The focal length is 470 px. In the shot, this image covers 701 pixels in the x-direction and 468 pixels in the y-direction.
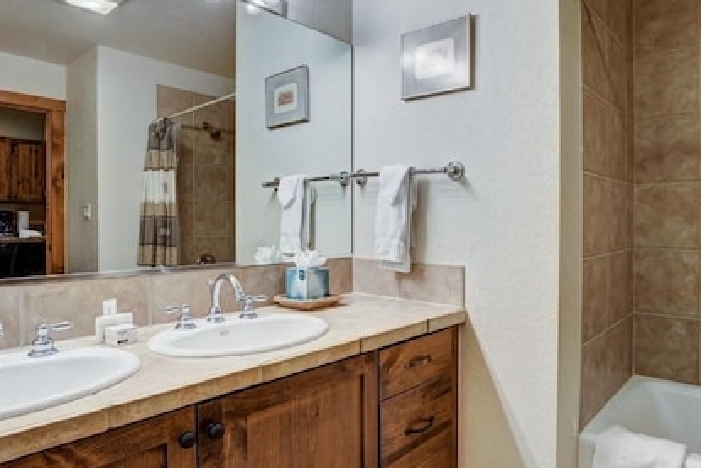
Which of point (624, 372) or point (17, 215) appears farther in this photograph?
point (624, 372)

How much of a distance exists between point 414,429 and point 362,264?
2.48ft

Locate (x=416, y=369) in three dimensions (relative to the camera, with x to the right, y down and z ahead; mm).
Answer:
(222, 437, 1538)

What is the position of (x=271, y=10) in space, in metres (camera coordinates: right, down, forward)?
(-0.30, -0.88, 1.88)

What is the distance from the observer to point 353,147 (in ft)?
6.90

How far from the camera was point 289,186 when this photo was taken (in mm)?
2021

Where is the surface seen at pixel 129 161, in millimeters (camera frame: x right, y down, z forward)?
(-685, -233, 1585)

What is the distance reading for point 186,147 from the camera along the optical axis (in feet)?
5.68

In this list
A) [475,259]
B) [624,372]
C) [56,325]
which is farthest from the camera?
[624,372]

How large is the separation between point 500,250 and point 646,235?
1038 mm

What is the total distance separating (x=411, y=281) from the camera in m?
1.87

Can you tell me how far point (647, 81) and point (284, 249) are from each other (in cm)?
186

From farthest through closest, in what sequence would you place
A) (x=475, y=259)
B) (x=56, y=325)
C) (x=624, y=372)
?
(x=624, y=372)
(x=475, y=259)
(x=56, y=325)

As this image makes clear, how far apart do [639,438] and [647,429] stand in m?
0.55

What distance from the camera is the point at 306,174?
2060mm

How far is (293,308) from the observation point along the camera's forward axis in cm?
178

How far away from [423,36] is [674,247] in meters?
1.50

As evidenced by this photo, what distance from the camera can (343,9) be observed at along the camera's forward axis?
6.86 feet

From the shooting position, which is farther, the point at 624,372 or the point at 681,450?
the point at 624,372

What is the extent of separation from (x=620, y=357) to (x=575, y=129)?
1117 mm

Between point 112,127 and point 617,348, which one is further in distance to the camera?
point 617,348

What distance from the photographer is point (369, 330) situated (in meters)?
1.42

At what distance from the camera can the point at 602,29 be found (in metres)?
1.73
